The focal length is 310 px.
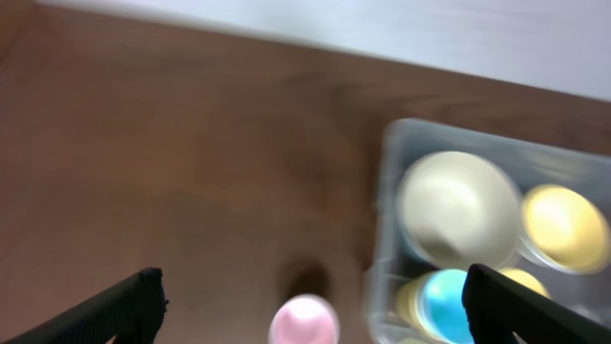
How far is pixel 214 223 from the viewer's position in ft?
1.578

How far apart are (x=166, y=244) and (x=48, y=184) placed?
8.61 inches

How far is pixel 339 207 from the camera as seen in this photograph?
503 mm

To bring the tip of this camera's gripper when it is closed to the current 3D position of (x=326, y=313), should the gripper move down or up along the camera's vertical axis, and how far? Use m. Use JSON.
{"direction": "down", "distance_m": 0.159}

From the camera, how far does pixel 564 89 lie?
600 mm

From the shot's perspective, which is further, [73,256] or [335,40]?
[335,40]

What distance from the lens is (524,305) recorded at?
0.206ft

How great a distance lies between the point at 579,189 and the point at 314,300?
43.9cm

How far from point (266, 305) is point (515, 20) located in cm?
58.1

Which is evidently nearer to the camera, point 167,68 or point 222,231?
point 222,231

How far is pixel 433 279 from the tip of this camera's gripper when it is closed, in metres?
0.297

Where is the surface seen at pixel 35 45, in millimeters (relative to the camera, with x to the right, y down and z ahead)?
(-517, -242, 583)

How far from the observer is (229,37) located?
0.618 m

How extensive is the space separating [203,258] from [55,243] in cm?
22.0

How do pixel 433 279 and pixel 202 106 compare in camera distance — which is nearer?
pixel 433 279

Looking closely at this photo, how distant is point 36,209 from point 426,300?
22.40 inches

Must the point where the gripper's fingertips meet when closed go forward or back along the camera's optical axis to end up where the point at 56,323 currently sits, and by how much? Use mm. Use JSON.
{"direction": "back", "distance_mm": 34}

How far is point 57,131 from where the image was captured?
20.51 inches

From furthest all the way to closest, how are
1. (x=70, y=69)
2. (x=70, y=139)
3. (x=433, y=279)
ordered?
(x=70, y=69), (x=70, y=139), (x=433, y=279)

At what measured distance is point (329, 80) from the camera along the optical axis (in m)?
0.595

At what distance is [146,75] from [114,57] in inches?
3.05

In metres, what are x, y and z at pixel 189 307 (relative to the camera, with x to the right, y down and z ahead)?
(-0.167, 0.189, 0.435)

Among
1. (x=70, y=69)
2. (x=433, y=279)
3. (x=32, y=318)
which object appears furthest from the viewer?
(x=70, y=69)

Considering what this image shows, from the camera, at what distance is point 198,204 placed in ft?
1.606

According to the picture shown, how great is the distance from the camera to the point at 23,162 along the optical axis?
1.630ft

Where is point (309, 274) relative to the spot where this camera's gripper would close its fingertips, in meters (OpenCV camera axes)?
(0.004, 0.118, 0.366)

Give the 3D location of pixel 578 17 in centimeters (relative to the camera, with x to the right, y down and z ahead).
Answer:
(40.7, -23.3, 46.3)
